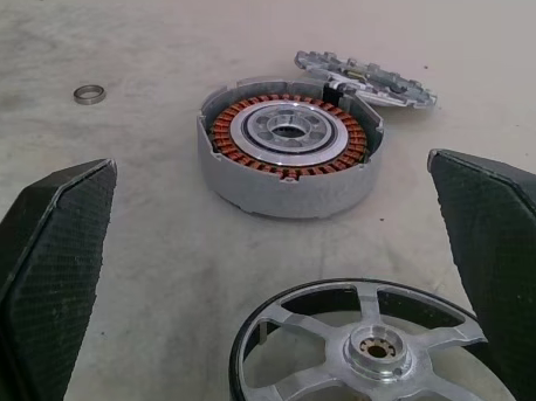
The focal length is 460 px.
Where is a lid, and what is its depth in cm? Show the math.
Position in the image: (383, 88)
Edges: (298, 53), (429, 107)
Size in the image = √((429 - 298)² + (107 - 53)²) = 142 px
Physical size ≈ 9.2 cm
Depth = focal length · physical size / size in the image = 460 · 9.2 / 142 = 29.8 cm
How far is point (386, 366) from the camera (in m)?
0.122
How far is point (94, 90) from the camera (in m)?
0.306
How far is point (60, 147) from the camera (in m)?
0.251
